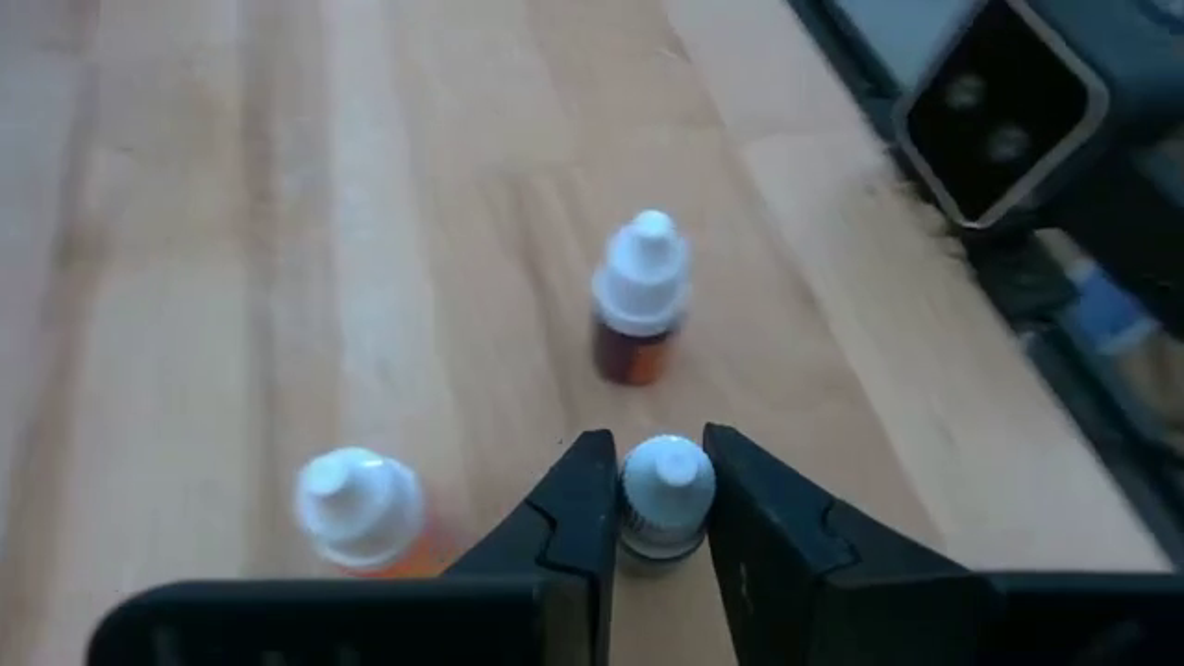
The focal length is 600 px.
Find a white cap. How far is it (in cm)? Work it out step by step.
Position in the image: (642, 274)
Endpoints: (641, 213), (641, 335)
Size in the image = 335 - 213 = 122 px
Physical size ≈ 2.4 cm
Distance from the camera = focal length · physical size / size in the image = 600 · 2.4 / 122 = 11.8 cm
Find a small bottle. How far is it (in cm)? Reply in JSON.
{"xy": [668, 472], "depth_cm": 8.6}
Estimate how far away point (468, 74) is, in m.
0.198
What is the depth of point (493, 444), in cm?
13.8
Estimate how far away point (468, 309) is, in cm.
15.5
